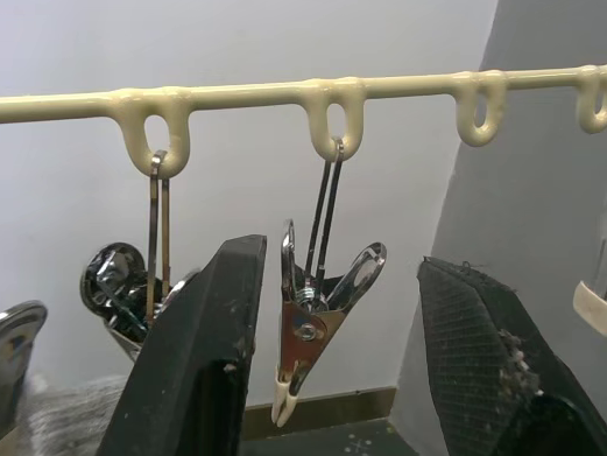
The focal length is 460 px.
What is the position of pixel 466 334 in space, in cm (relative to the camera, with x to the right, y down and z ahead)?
(2.8, 1.8, 7.9)

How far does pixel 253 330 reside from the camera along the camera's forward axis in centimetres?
7.2

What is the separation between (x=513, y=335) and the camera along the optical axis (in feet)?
0.233

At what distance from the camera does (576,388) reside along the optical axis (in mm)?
63

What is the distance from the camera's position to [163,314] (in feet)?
0.241

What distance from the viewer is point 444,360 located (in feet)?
0.278

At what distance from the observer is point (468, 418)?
0.244ft

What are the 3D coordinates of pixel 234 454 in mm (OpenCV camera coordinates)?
(-10, 34, 69)

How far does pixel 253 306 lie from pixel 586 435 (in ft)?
0.167

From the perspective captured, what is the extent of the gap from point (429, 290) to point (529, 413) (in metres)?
0.040

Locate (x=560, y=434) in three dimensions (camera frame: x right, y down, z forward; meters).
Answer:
(0.036, 0.029, 0.063)

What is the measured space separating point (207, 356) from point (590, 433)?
53mm

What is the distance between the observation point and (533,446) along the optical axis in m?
0.064

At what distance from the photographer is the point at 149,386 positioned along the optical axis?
0.062 m

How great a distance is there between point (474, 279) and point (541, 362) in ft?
0.077

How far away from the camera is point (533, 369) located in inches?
2.57
